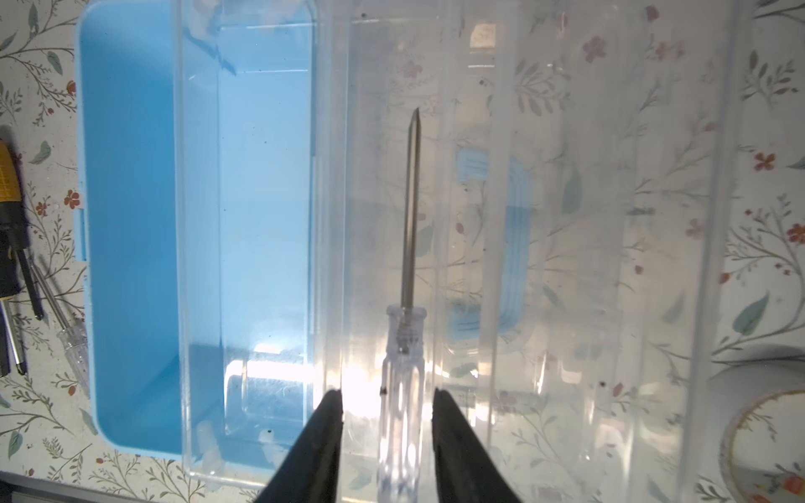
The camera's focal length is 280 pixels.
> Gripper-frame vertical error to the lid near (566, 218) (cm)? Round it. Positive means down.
-1
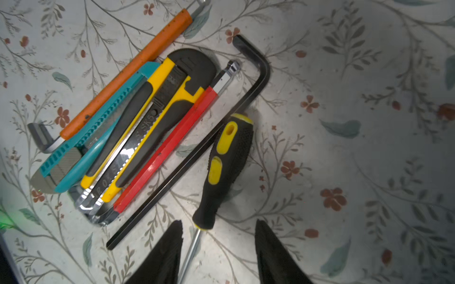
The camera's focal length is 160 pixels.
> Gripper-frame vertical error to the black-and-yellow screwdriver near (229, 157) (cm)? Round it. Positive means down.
-3
